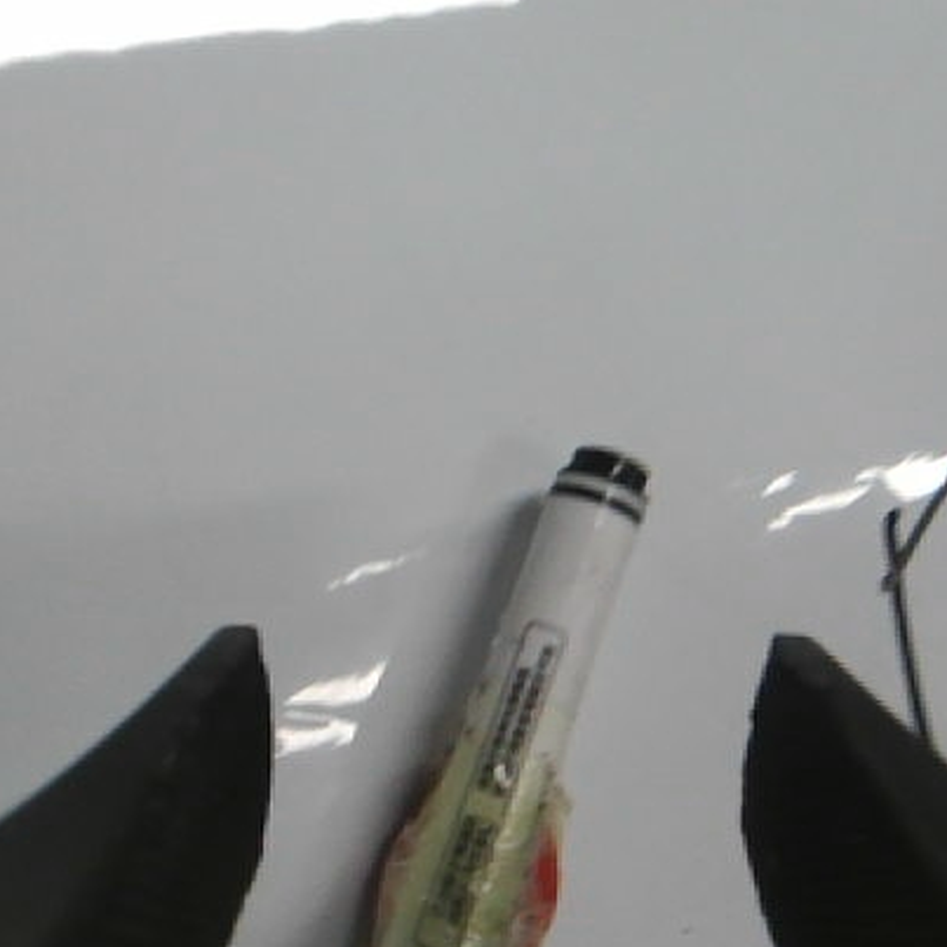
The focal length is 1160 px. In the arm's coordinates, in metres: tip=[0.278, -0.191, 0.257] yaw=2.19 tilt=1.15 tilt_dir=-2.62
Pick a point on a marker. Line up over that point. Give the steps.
Marker: at (534, 724)
Going straight down, the gripper lands at: (404, 934)
Error right in the picture ≈ 0.015 m
Error up in the picture ≈ 0.024 m
Picture right, in the arm's axes = (cos(yaw), sin(yaw)) = (cos(2.19), sin(2.19)) = (-0.580, 0.814)
Picture up, in the arm's axes = (-sin(yaw), cos(yaw)) = (-0.814, -0.580)
Move = error right × picture right + error up × picture up = 0.015 × (-0.580, 0.814) + 0.024 × (-0.814, -0.580) = (-0.028, -0.002) m
Target = tip + move = (0.278, -0.191) + (-0.028, -0.002) = (0.250, -0.193) m
Distance to move = √((-0.028)² + (-0.002)²) = 0.028 m
Lined up already (within 0.02 m)? 0.028 ≥ 0.02, so no
